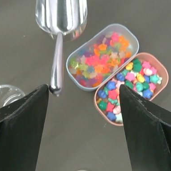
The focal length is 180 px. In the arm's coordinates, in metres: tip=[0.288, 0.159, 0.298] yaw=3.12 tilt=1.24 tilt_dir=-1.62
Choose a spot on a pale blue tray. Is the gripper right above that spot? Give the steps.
Pale blue tray: at (74, 57)
Where the gripper would land: (73, 115)
Offset right in the picture ≈ -0.002 m
Offset up in the picture ≈ 0.139 m
Picture right, in the arm's axes = (cos(yaw), sin(yaw)) = (cos(3.12), sin(3.12)) = (-1.000, 0.022)
Picture up, in the arm's axes = (-sin(yaw), cos(yaw)) = (-0.022, -1.000)
Move = offset right · picture right + offset up · picture up = -0.002 · (-1.000, 0.022) + 0.139 · (-0.022, -1.000) = (-0.001, -0.139) m
New position = tip + move = (0.288, 0.159) + (-0.001, -0.139) = (0.287, 0.020) m
Distance to move = √((-0.001)² + (-0.139)²) = 0.139 m
Lined up (within 0.02 m)? 0.139 ≥ 0.02, so no
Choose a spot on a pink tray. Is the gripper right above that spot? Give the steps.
Pink tray: at (162, 73)
Where the gripper would land: (73, 115)
Offset right in the picture ≈ 0.215 m
Offset up in the picture ≈ 0.102 m
Picture right, in the arm's axes = (cos(yaw), sin(yaw)) = (cos(3.12), sin(3.12)) = (-1.000, 0.022)
Picture up, in the arm's axes = (-sin(yaw), cos(yaw)) = (-0.022, -1.000)
Move = offset right · picture right + offset up · picture up = 0.215 · (-1.000, 0.022) + 0.102 · (-0.022, -1.000) = (-0.217, -0.097) m
New position = tip + move = (0.288, 0.159) + (-0.217, -0.097) = (0.071, 0.062) m
Distance to move = √((-0.217)² + (-0.097)²) = 0.238 m
Lined up (within 0.02 m)? 0.238 ≥ 0.02, so no
